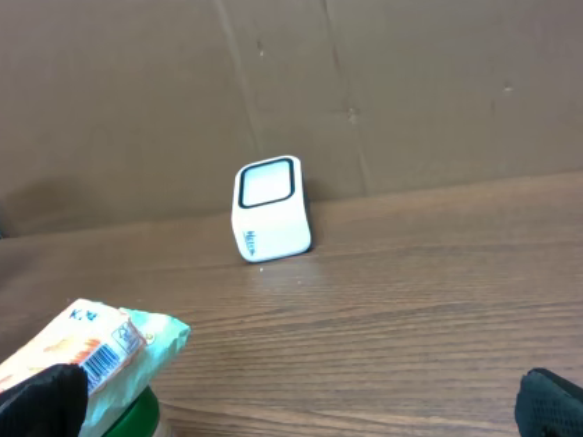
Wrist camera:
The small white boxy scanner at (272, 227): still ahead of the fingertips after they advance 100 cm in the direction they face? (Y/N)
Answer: N
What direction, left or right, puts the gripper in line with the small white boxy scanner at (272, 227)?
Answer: For the small white boxy scanner at (272, 227), it's left.
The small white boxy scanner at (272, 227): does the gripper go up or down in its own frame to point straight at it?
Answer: In the gripper frame, pointing straight at the small white boxy scanner at (272, 227) requires the gripper to move down.
